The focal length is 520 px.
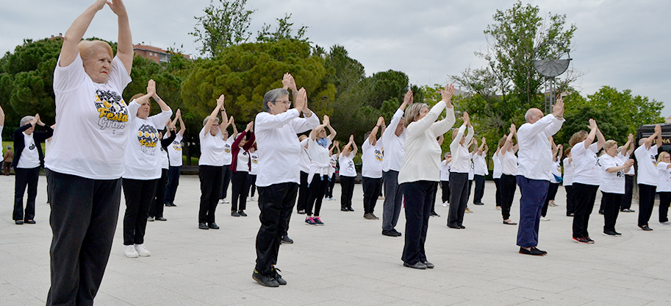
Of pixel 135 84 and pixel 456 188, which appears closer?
pixel 456 188

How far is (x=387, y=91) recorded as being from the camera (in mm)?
44166

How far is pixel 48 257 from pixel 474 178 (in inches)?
560

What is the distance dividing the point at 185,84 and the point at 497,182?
831 inches

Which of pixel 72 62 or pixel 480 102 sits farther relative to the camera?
pixel 480 102

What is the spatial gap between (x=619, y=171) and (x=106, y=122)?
9.18 meters

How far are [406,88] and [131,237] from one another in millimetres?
40787

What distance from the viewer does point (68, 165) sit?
3278mm

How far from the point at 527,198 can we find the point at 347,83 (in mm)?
29825

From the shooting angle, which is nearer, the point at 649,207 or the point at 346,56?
the point at 649,207

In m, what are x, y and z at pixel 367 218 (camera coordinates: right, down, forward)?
(0.75, 1.50, 12.07)

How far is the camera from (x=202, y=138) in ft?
32.1

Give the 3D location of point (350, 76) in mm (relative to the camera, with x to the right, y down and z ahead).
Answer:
(1134, -5579, 38338)

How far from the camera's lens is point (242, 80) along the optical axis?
96.8 feet

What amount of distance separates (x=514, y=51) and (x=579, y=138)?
110ft

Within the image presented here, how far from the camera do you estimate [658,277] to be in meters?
5.83

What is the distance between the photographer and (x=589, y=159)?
8.64 meters

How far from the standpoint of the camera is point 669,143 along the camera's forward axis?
1799cm

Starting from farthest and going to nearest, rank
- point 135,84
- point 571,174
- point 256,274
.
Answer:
point 135,84 → point 571,174 → point 256,274

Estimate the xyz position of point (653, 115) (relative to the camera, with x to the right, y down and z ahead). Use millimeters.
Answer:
(34141, -3983, 55925)

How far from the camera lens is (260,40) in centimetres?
4256

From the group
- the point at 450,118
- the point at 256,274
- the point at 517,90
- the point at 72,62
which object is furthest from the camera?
the point at 517,90

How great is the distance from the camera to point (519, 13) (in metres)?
41.4
